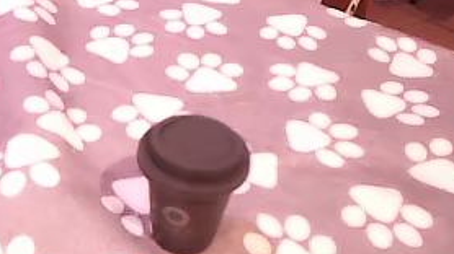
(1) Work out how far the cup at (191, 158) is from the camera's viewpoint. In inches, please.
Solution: Approximately 8.8 in
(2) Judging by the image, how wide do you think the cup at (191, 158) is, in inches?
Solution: Approximately 1.2 in
